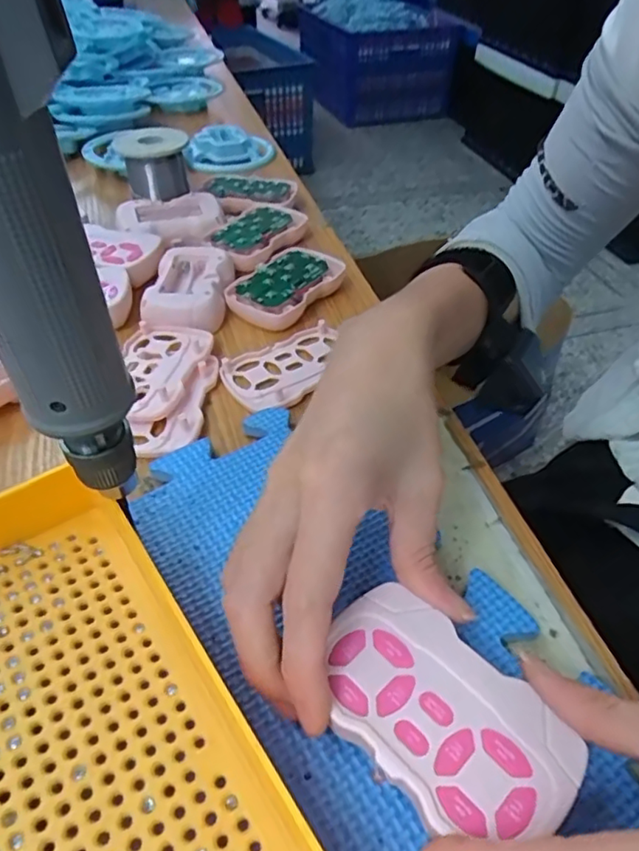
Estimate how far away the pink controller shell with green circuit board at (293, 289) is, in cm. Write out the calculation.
Opposite edges: (240, 318), (336, 258)
Real size ≈ 8.2 cm
Apparent size = √((336 - 240)² + (318 - 258)²) = 113 px
Focal length ≈ 580 px
Distance = focal length · real size / apparent size = 580 · 8.2 / 113 = 42.1 cm
